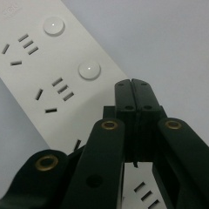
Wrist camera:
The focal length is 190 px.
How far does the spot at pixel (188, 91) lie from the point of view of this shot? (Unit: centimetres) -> 15.4 cm.
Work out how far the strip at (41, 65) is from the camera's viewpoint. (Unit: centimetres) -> 13.5 cm.
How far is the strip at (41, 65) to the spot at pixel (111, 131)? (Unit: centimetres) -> 8.6 cm.
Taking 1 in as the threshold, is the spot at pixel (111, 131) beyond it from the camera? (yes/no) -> Yes.
